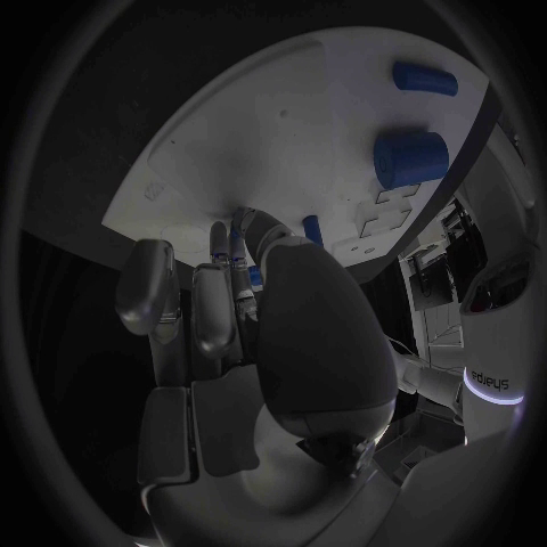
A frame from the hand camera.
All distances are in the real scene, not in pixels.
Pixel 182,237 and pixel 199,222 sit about 3 cm from each other.
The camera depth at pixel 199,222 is 15 cm.
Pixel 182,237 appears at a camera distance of 16 cm.
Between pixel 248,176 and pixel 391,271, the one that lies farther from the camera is pixel 391,271.
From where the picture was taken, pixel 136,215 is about 11 cm away.
